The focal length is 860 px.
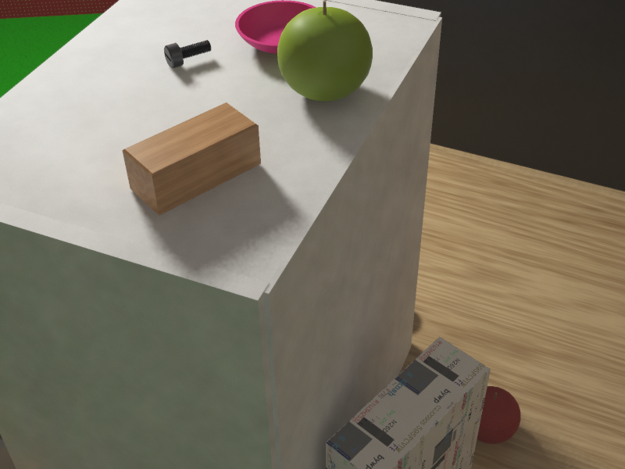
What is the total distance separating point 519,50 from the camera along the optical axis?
1209 mm

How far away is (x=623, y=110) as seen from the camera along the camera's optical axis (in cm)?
120.0

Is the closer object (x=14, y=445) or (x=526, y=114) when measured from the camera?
(x=14, y=445)

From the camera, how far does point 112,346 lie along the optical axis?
615mm

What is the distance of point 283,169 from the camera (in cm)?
60.6

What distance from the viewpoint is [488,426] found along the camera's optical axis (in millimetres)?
928

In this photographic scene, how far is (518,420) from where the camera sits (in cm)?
93.8

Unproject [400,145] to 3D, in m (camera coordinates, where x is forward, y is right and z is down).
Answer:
(0.739, 0.076, -0.076)

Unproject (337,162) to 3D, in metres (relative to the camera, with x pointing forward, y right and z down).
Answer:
(0.611, 0.018, -0.051)

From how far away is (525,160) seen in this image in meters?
1.322

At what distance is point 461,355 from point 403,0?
0.632m

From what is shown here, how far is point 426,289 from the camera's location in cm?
114.0

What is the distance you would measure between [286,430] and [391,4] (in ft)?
1.292

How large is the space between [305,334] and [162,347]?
0.334ft

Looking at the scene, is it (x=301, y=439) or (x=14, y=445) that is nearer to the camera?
(x=301, y=439)

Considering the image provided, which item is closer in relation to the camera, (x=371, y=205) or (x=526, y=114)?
(x=371, y=205)

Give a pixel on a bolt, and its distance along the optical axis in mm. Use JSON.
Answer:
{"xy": [184, 52], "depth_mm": 703}

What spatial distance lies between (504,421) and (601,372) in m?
0.181
